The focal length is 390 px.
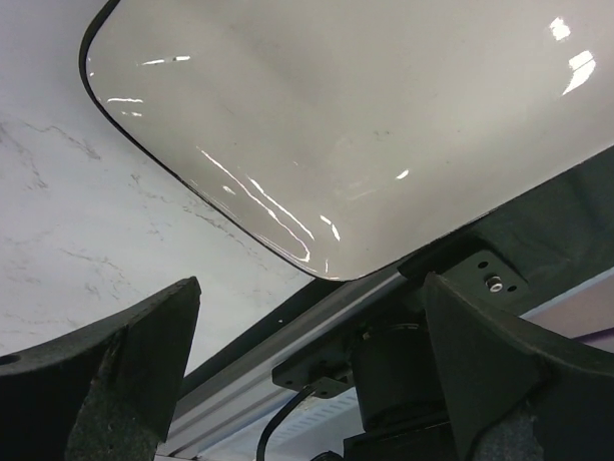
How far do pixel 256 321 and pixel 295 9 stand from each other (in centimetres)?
19.8

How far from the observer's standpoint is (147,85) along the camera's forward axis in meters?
0.15

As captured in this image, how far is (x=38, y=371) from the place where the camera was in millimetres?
64

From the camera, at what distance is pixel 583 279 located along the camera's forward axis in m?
0.27

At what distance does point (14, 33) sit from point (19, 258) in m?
0.12

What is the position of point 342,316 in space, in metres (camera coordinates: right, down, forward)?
(0.025, 0.060, 0.274)

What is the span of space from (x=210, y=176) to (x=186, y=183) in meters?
0.01

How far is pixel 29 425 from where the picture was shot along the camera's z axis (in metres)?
0.06

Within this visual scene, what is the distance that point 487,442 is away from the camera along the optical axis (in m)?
0.09

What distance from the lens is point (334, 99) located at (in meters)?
0.17

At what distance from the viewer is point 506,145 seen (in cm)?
18.7

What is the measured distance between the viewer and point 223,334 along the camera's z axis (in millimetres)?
281

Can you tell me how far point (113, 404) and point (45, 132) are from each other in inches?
5.03

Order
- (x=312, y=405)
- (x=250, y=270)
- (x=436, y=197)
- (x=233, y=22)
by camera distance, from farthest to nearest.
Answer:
(x=312, y=405) > (x=250, y=270) > (x=436, y=197) > (x=233, y=22)

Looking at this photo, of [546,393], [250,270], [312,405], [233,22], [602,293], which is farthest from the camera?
[312,405]

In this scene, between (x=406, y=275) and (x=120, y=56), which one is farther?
(x=406, y=275)

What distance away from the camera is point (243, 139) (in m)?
0.17

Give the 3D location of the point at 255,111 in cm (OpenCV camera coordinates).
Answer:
(-2.1, -5.0, 16.6)

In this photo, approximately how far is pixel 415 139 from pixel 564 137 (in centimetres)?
7.1

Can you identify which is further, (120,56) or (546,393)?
(120,56)

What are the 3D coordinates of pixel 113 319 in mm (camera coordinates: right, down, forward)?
(-50, 23, 102)

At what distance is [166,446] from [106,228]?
321mm

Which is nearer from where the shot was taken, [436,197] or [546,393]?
[546,393]
